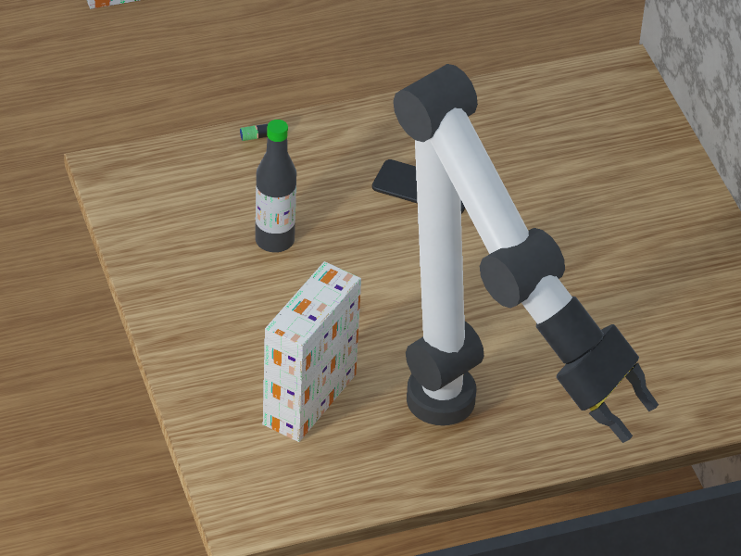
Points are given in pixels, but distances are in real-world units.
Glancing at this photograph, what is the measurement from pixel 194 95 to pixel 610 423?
1953 mm

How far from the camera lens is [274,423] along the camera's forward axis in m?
4.149

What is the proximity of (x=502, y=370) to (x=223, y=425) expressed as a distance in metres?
0.421

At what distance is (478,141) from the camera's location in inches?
150.67

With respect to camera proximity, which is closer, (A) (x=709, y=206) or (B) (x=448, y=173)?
(B) (x=448, y=173)

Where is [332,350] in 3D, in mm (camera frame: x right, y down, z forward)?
(-54, 102, 4113)

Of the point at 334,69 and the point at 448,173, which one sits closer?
the point at 448,173

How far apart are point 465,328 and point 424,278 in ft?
0.439

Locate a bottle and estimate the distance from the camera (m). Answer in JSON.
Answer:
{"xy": [276, 193], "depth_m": 4.322}

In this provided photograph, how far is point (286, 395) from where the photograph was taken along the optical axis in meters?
4.092

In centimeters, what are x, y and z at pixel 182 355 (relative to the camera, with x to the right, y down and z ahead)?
(-27.3, 11.3, 425.5)

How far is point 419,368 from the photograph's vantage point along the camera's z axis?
162.61 inches

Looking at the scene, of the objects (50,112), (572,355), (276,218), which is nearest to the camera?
(572,355)

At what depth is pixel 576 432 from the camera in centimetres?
418.1

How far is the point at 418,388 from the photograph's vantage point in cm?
418.0

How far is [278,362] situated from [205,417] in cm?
17.9

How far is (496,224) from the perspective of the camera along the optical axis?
3.790 meters

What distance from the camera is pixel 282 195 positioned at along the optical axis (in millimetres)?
4328
